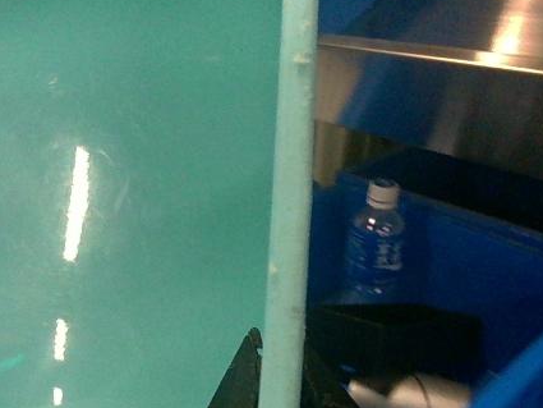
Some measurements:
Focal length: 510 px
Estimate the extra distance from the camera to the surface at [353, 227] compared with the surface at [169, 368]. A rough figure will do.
~18 in
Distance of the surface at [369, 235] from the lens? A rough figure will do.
~23 in
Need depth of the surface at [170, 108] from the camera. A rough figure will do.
~7 in
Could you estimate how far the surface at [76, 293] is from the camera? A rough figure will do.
~6 in
